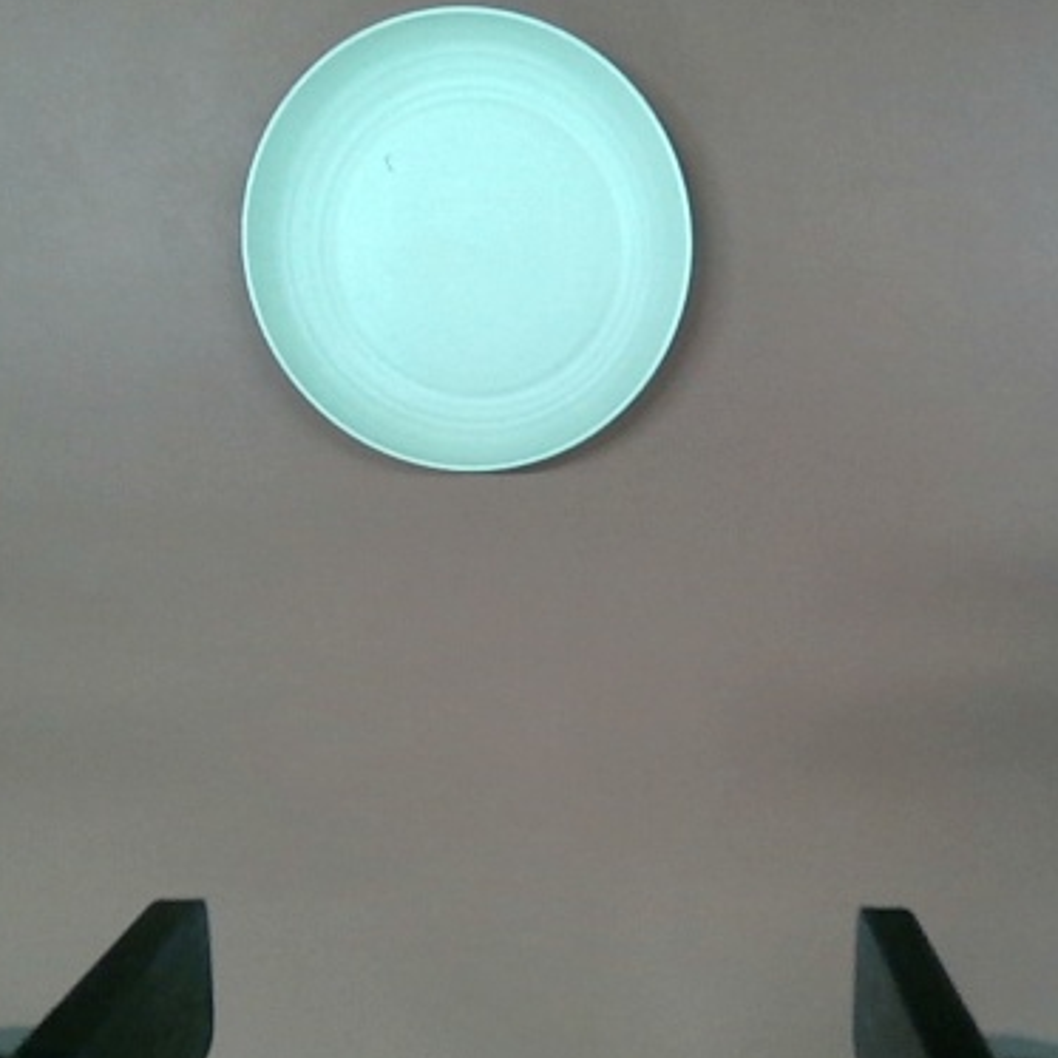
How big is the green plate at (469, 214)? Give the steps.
Real size ≈ 22.7 cm
Edges: (468, 9), (468, 469)
Size in pixels = 469 - 9 = 460 px
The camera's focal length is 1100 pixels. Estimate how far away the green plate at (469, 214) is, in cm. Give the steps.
Depth = focal length · real size / size in pixels = 1100 · 22.7 / 460 = 54.3 cm
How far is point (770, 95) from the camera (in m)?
0.553
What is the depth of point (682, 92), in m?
0.555
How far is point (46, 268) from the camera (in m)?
0.584
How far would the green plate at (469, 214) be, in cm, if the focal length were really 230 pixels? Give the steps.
Depth = focal length · real size / size in pixels = 230 · 22.7 / 460 = 11.3 cm
